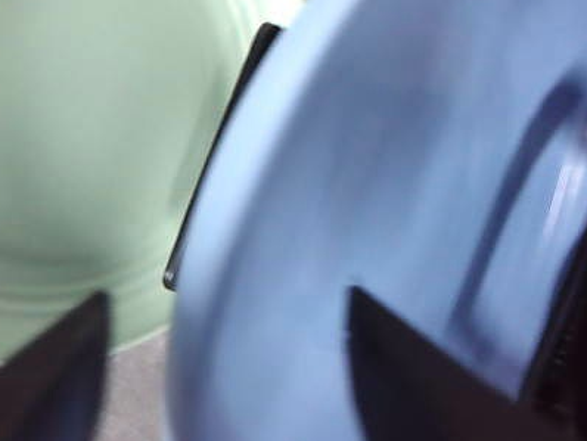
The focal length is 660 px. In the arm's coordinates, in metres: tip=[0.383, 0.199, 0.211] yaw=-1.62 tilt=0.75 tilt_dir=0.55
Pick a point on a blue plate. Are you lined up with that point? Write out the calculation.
Blue plate: pixel (416, 149)
Going straight down, the gripper lands at: (229, 311)
Gap right in the image ≈ 0.024 m
Gap up in the image ≈ 0.042 m
Image right, in the arm's axes = (cos(yaw), sin(yaw)) = (cos(-1.62), sin(-1.62)) = (-0.049, -0.999)
Image up, in the arm's axes = (-sin(yaw), cos(yaw)) = (0.999, -0.049)
Move = gap right × image right + gap up × image up = 0.024 × (-0.049, -0.999) + 0.042 × (0.999, -0.049) = (0.041, -0.026) m
Goal = tip + move = (0.383, 0.199) + (0.041, -0.026) = (0.424, 0.173) m
Distance to move = √(0.041² + (-0.026)²) = 0.049 m
Lined up (within 0.02 m)? 0.049 ≥ 0.02, so no
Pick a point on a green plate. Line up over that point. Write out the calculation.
Green plate: pixel (14, 24)
Going straight down, the gripper lands at: (229, 311)
Gap right in the image ≈ -0.115 m
Gap up in the image ≈ 0.099 m
Image right, in the arm's axes = (cos(yaw), sin(yaw)) = (cos(-1.62), sin(-1.62)) = (-0.049, -0.999)
Image up, in the arm's axes = (-sin(yaw), cos(yaw)) = (0.999, -0.049)
Move = gap right × image right + gap up × image up = -0.115 × (-0.049, -0.999) + 0.099 × (0.999, -0.049) = (0.105, 0.110) m
Goal = tip + move = (0.383, 0.199) + (0.105, 0.110) = (0.488, 0.309) m
Distance to move = √(0.105² + 0.110²) = 0.152 m
Lined up before moving (within 0.02 m)? 0.152 ≥ 0.02, so no
